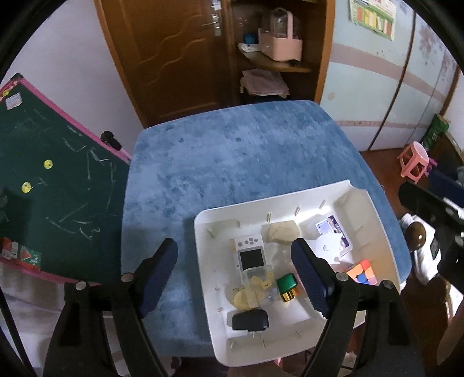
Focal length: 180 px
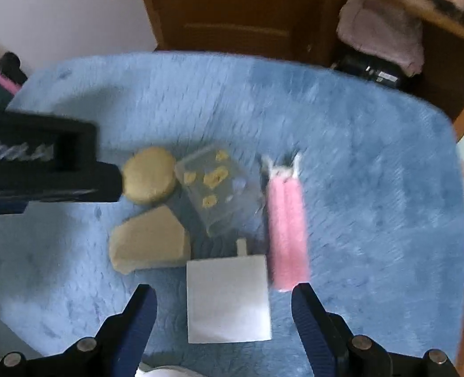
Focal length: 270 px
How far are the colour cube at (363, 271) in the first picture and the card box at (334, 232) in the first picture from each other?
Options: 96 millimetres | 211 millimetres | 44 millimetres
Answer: 96 millimetres
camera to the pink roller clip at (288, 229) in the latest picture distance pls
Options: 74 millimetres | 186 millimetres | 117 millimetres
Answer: 186 millimetres
